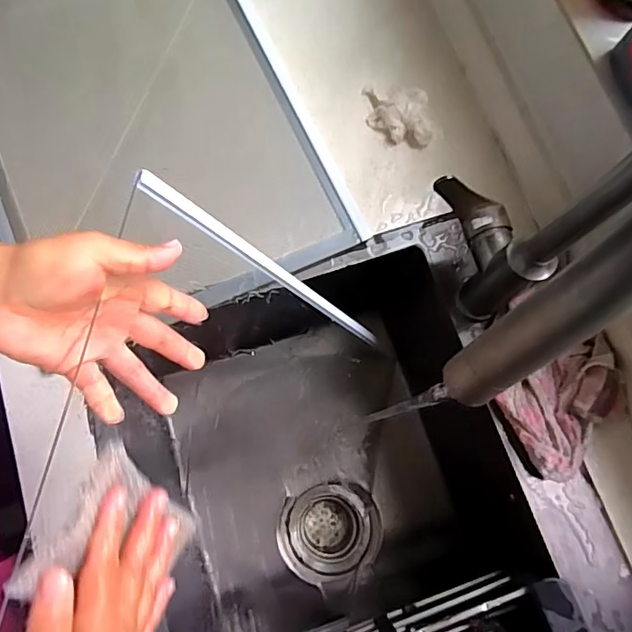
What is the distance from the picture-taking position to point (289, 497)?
2.250 feet

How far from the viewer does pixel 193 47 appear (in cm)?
57.7

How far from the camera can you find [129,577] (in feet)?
1.019

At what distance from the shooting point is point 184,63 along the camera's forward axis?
0.572 metres

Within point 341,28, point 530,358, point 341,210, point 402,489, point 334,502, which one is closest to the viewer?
point 530,358

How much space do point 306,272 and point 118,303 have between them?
0.248 meters

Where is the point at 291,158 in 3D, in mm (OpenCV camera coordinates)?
(-30, -170, 560)

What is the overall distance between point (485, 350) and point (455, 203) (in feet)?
0.967

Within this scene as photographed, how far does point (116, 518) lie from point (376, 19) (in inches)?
23.78

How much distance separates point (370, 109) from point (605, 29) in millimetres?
223

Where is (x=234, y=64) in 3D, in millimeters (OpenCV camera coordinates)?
(-95, -282, 576)

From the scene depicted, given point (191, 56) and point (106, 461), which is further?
point (191, 56)

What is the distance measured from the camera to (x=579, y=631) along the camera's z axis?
1.603 ft

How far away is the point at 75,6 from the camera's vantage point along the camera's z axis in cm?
59.3

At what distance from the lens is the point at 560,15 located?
0.488 meters

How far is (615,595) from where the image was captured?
19.87 inches

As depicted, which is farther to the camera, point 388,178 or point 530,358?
point 388,178

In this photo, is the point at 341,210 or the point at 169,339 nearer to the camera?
the point at 169,339

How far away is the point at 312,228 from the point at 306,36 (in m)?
0.250

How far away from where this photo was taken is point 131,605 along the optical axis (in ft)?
1.005

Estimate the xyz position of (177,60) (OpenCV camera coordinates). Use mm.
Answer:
(-159, -288, 573)

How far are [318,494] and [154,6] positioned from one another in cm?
63.7

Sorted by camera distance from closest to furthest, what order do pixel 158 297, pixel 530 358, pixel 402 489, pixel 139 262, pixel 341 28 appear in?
pixel 530 358, pixel 139 262, pixel 158 297, pixel 341 28, pixel 402 489
